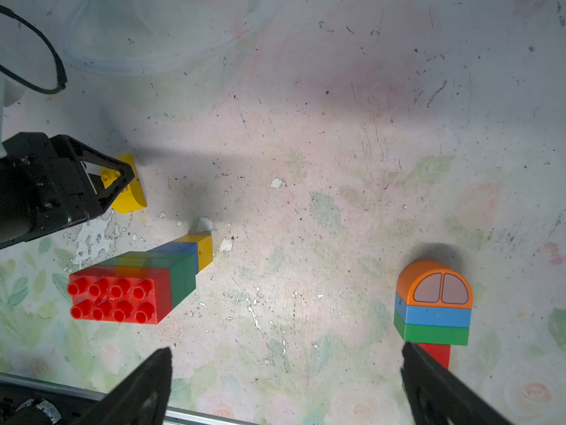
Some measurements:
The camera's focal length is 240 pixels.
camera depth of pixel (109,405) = 6.5 centimetres.
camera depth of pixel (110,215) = 30.4 centimetres.
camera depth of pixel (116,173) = 26.0 centimetres.
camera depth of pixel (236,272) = 29.5 centimetres.
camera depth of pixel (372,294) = 28.1 centimetres.
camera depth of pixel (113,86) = 28.7 centimetres.
